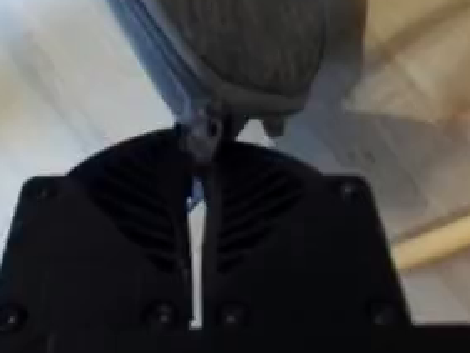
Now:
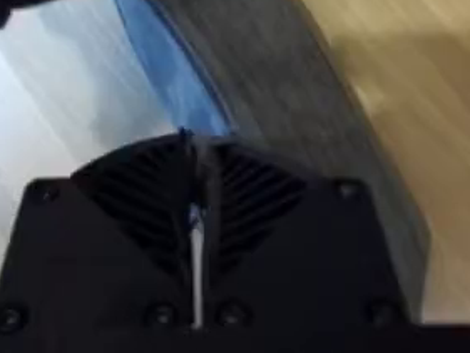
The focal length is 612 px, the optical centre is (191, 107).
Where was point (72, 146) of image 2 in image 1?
out of view
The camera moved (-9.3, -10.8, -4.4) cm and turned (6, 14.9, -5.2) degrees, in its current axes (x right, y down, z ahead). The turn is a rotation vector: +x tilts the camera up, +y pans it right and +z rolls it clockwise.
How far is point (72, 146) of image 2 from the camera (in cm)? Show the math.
Match in image 1: out of view, so can't triangulate
Estimated depth ~ 35.1 cm
